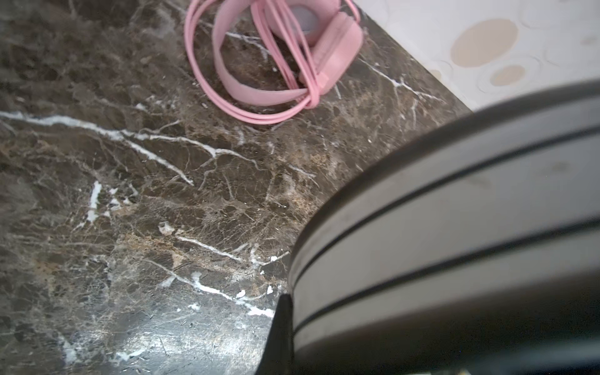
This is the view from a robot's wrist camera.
Which object, pixel (64,143) or pixel (231,41), has more distance to the camera?
Options: pixel (231,41) | pixel (64,143)
Answer: pixel (231,41)
Compare pixel (286,218) with pixel (143,251): which one is closer to the camera?
Options: pixel (286,218) | pixel (143,251)
Answer: pixel (143,251)
From the viewpoint of this shot, is pixel (273,123) under 700 mm away?
Options: Yes | No
Answer: Yes
From this vantage point, how far off is pixel (265,217)?
Options: 297 mm | 75 mm | 590 mm | 150 mm
Answer: 297 mm
Estimate the distance between the camera and pixel (267,178).
Options: 536 mm | 1672 mm | 946 mm | 303 mm
Answer: 303 mm
What's the spatial distance between pixel (273,123) and pixel (143,251)?
Options: 371 mm | 214 mm
Answer: 214 mm
